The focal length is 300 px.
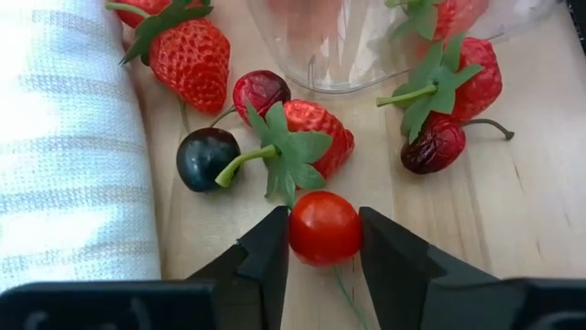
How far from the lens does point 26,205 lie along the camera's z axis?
9.4 centimetres

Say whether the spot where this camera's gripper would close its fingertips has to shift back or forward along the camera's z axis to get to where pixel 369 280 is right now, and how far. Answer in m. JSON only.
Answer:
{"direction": "back", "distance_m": 0.018}

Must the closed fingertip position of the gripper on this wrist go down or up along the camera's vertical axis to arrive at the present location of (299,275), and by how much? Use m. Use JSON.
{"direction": "down", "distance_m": 0.021}

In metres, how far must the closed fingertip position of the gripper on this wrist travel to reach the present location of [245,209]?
0.032

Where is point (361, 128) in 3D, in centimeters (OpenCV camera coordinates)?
(2.9, -1.7, 12.9)

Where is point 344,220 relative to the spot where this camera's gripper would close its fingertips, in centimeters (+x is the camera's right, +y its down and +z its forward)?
(0.6, -0.2, -1.3)

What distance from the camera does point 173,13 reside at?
0.108 meters

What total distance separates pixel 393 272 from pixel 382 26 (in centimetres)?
12.1

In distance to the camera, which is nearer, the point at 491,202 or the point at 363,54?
the point at 491,202

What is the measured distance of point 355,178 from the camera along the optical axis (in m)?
0.123

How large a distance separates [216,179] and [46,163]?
0.181 feet

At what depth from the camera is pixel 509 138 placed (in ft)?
0.412

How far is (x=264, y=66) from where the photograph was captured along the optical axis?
0.456ft

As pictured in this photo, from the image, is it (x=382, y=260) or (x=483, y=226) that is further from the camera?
(x=483, y=226)

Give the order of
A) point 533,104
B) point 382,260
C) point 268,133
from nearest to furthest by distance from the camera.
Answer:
point 382,260 → point 268,133 → point 533,104

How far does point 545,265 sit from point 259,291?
0.115m

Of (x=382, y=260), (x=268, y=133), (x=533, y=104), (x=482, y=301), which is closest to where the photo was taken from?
(x=482, y=301)

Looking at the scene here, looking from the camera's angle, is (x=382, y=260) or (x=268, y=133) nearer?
(x=382, y=260)

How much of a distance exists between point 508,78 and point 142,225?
166mm

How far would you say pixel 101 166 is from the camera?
100 millimetres

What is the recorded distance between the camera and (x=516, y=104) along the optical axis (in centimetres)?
13.1

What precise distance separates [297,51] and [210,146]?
67 mm

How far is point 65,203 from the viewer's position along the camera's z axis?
0.094 m

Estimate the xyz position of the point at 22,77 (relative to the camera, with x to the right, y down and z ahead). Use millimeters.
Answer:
(-93, -31, 100)

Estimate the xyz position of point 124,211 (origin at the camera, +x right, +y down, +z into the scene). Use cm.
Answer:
(-5.8, 1.5, 9.9)

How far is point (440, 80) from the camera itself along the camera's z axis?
0.364 feet

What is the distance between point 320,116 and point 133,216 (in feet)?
0.237
